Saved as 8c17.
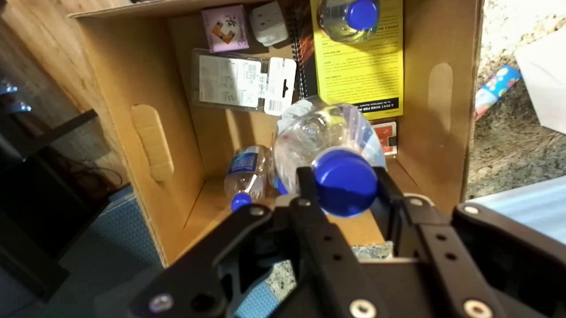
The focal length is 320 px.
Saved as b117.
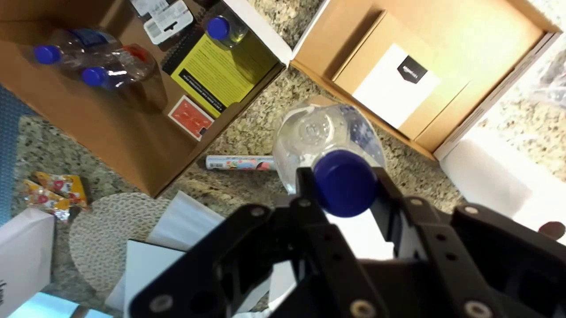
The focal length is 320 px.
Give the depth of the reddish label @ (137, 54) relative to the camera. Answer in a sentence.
The distance between the camera and the reddish label @ (137, 54) comes out to 640 millimeters.
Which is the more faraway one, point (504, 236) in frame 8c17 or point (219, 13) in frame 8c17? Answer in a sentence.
When point (504, 236) in frame 8c17 and point (219, 13) in frame 8c17 are compared by camera distance, the farther is point (219, 13) in frame 8c17.
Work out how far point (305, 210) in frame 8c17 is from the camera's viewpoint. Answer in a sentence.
The camera is separated from point (305, 210) in frame 8c17 by 124 millimeters.
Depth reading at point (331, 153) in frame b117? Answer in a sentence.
Point (331, 153) in frame b117 sits 160 millimeters from the camera.
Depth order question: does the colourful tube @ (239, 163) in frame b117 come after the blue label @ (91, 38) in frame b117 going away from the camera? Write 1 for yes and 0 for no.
1
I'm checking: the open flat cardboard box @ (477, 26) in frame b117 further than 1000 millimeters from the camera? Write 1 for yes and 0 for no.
0
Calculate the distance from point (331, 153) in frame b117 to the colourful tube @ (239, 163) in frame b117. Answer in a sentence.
The direct distance between point (331, 153) in frame b117 and the colourful tube @ (239, 163) in frame b117 works out to 614 millimeters.
